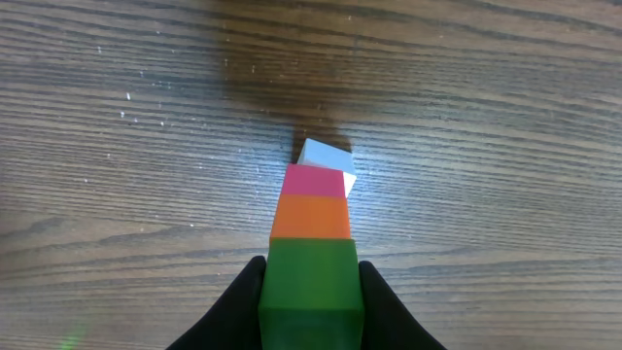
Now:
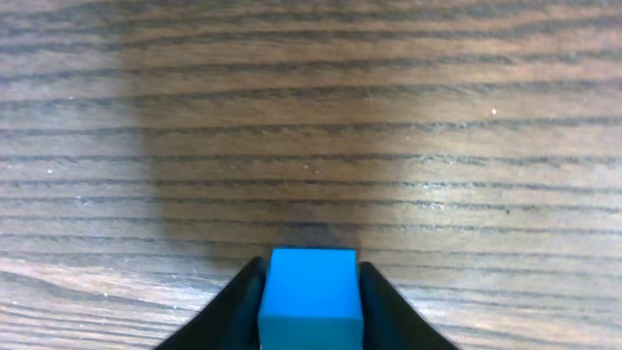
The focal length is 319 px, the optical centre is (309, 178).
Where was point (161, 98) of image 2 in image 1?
out of view
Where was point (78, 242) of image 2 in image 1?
out of view
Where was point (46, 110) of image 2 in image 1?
out of view
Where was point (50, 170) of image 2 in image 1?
out of view
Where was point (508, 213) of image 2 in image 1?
out of view
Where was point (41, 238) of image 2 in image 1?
out of view
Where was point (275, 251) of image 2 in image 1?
moved
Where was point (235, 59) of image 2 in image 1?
out of view
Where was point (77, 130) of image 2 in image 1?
out of view
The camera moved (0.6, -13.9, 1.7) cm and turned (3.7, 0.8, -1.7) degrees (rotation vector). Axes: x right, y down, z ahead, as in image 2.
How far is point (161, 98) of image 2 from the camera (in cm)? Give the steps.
Match in image 1: out of view, so can't triangulate
Depth ~ 8.6 cm
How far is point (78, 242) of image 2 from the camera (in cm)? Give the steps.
Match in image 1: out of view, so can't triangulate
Depth ~ 10.5 cm
